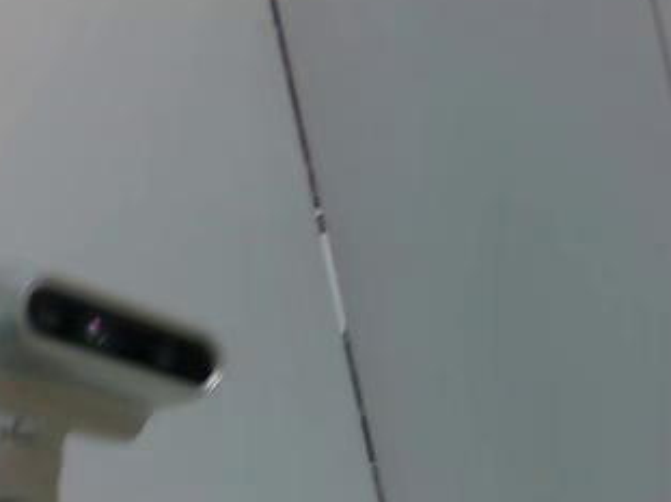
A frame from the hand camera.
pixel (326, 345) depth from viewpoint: 101.9 cm
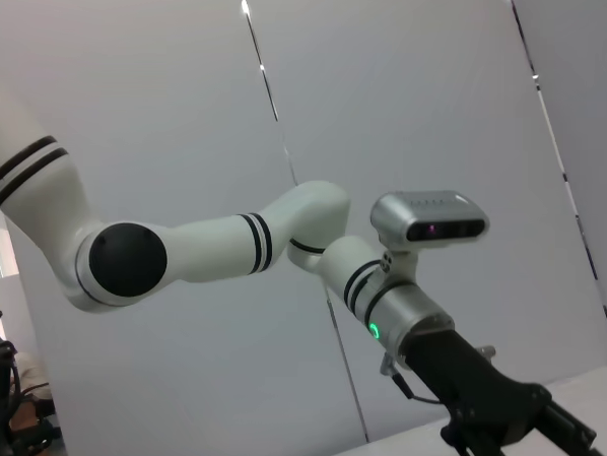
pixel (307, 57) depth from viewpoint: 94.1 cm
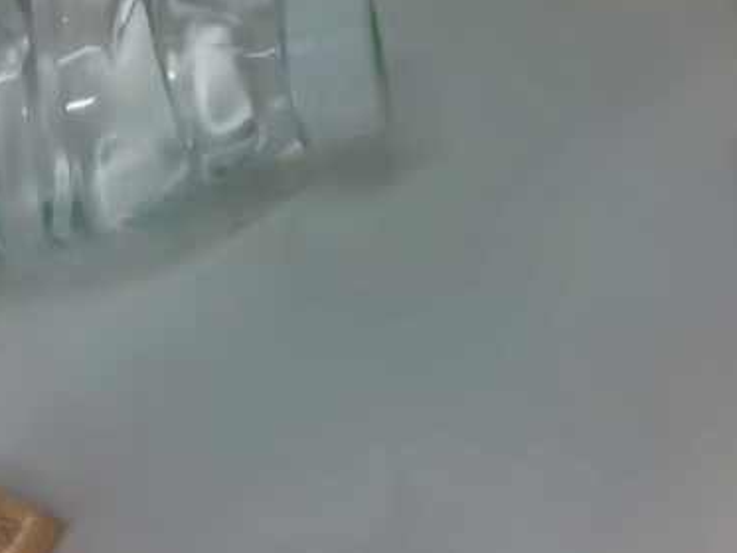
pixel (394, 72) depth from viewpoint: 28.2 cm
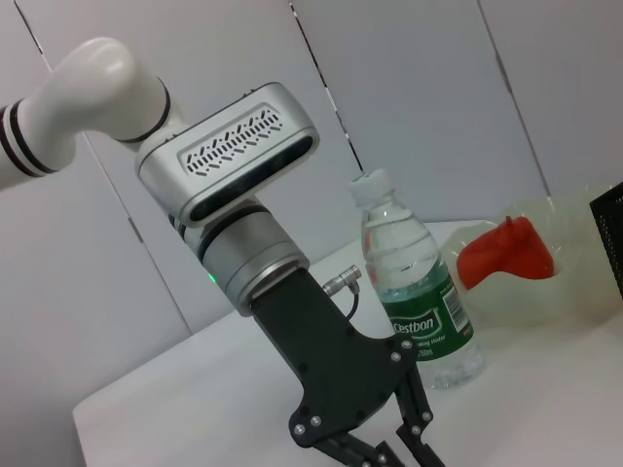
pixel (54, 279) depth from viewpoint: 89.7 cm
